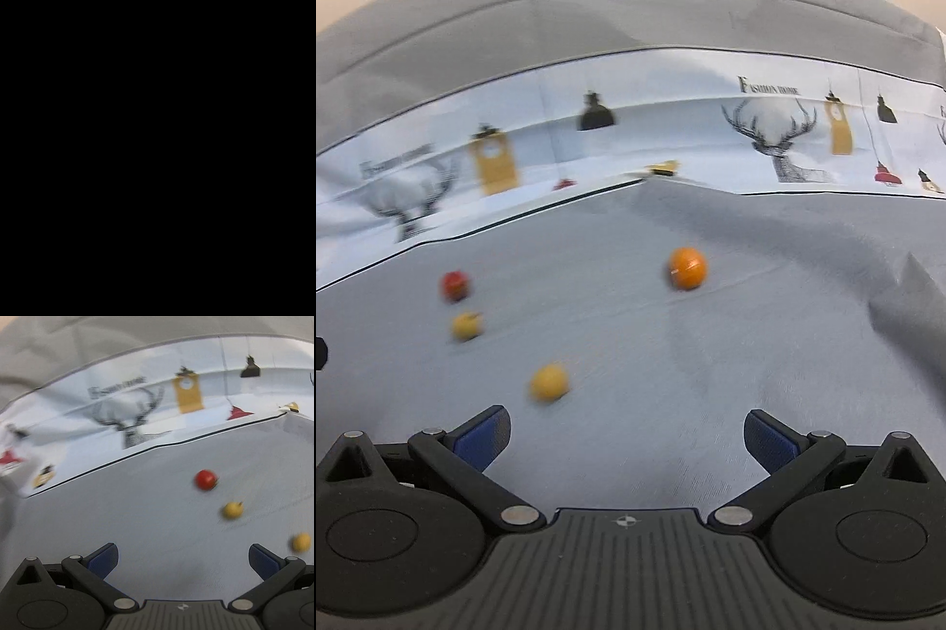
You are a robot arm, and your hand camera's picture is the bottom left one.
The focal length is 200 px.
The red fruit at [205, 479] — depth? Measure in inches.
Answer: 12.1 inches.
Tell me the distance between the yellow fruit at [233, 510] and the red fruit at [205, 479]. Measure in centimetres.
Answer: 6.6 centimetres.
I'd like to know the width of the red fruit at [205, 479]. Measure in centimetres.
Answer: 3.5 centimetres.
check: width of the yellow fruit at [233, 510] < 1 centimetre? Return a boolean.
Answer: False
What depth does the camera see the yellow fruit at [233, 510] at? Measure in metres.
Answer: 0.272 metres.
